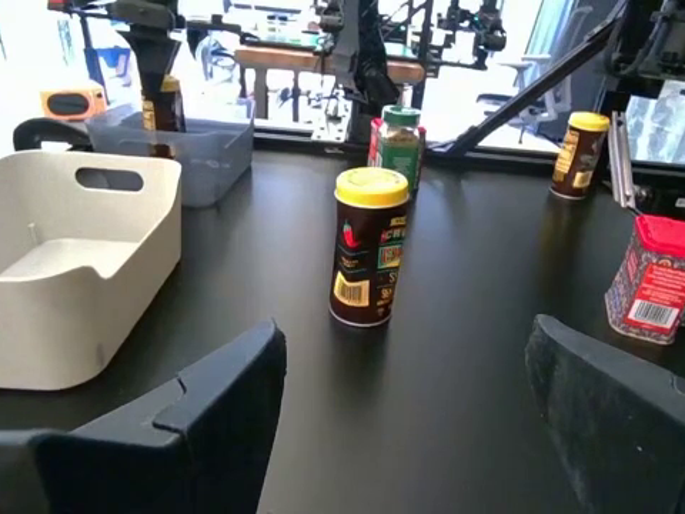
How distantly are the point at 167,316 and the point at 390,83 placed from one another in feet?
1.577

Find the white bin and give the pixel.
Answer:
(32,271)

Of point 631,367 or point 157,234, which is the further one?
point 157,234

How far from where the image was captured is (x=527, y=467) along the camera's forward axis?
0.269 metres

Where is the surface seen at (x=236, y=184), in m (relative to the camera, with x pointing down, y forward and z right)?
(-0.092, 0.598, -0.135)

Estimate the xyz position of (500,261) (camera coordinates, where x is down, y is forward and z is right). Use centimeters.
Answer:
(0.5, 48.3, 16.7)

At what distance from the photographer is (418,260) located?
1.562 feet

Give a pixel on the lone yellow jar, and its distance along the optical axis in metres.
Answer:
[368,247], 0.326 metres

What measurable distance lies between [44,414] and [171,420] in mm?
275

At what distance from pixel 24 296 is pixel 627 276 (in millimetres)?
419

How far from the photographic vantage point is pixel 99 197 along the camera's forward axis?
41.6 cm

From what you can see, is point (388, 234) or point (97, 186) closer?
point (388, 234)

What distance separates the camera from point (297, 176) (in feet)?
2.096

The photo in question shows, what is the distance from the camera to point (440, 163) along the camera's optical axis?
2.395 ft

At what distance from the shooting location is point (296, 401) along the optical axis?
11.98 inches

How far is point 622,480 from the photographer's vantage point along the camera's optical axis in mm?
71

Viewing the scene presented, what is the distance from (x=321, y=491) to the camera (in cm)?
25.1

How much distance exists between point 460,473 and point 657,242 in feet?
0.721

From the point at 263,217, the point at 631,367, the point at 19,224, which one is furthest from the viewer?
the point at 263,217
